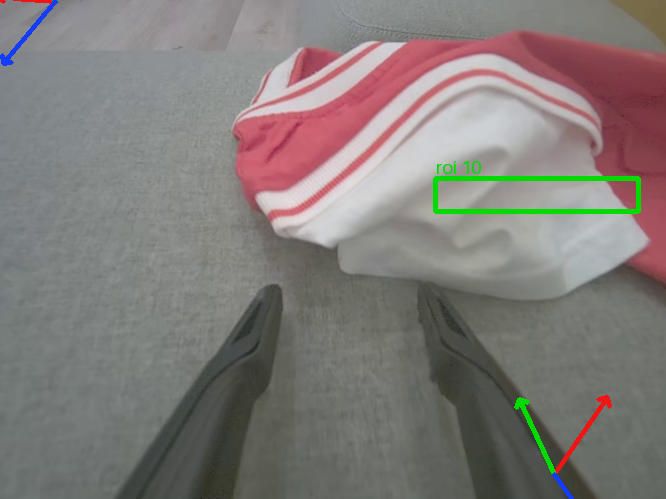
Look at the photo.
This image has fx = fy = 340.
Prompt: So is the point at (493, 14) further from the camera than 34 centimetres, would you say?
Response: yes

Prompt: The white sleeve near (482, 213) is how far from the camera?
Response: about 10.0 centimetres

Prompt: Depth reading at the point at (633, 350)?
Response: about 10.3 centimetres

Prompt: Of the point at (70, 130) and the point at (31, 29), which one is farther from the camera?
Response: the point at (31, 29)

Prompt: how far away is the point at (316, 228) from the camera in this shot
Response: about 9.6 centimetres

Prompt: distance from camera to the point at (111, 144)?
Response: about 16.1 centimetres

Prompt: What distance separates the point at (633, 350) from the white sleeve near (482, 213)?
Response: about 6.9 centimetres

